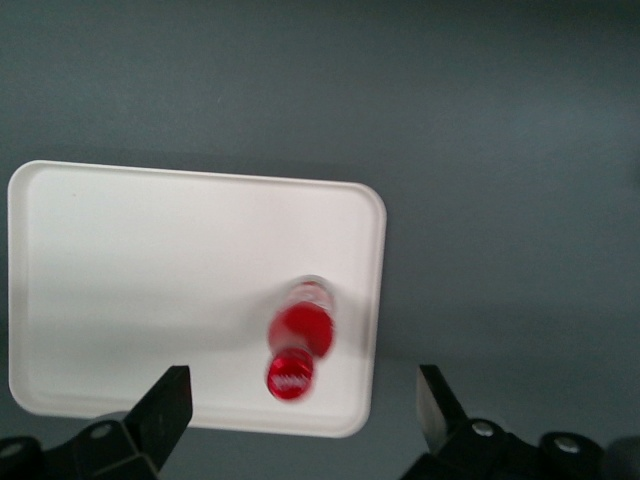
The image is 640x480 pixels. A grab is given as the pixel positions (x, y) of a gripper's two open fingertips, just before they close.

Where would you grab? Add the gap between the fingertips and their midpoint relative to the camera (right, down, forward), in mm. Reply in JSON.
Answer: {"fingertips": [[256, 343], [333, 356]], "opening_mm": 50, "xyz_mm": [-19, 70, 246]}

